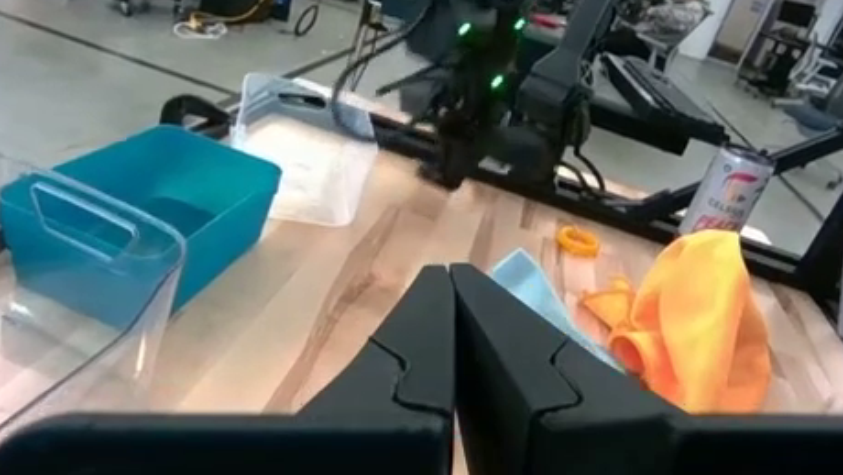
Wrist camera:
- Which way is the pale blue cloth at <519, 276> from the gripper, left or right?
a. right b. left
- a
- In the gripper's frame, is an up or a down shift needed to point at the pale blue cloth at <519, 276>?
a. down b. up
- a
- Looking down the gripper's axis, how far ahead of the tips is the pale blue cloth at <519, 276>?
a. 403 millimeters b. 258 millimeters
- b
